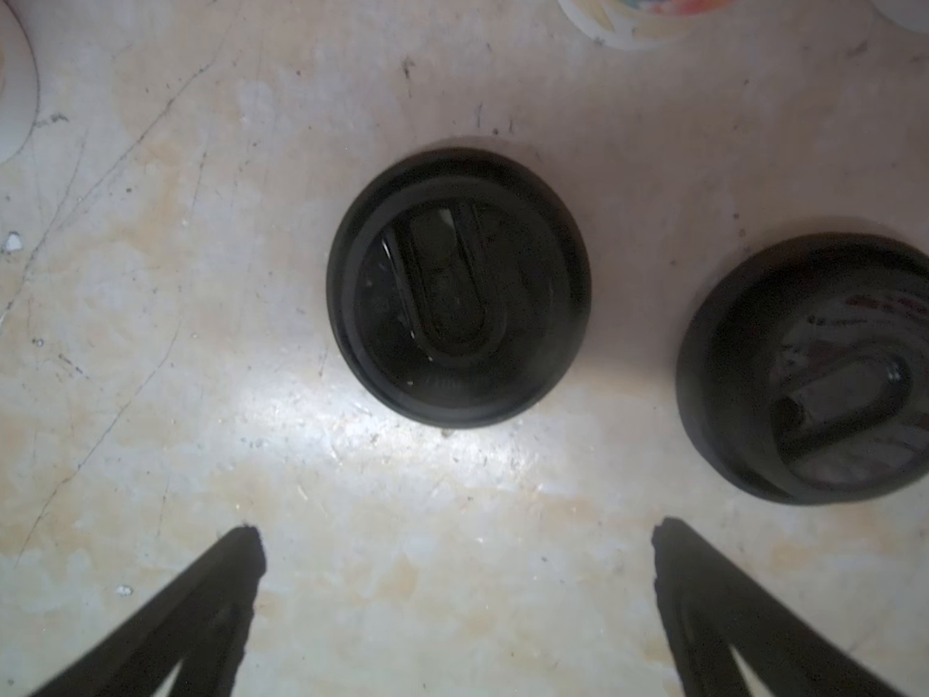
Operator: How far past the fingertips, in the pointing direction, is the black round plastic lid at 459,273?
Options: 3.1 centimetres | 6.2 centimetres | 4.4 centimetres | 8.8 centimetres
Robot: 6.2 centimetres
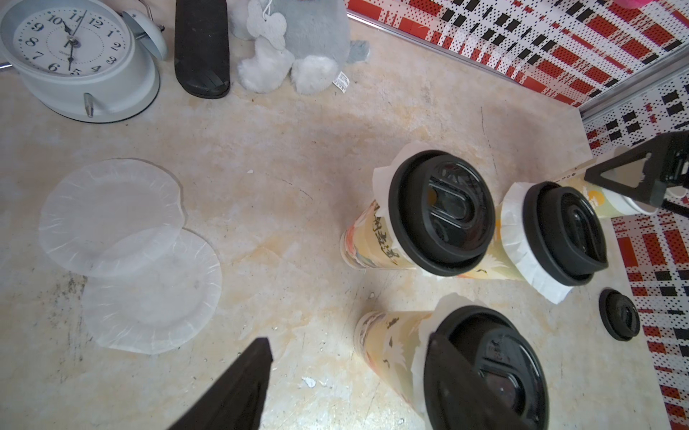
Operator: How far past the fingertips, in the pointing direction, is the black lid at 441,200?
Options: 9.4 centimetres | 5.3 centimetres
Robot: 9.4 centimetres
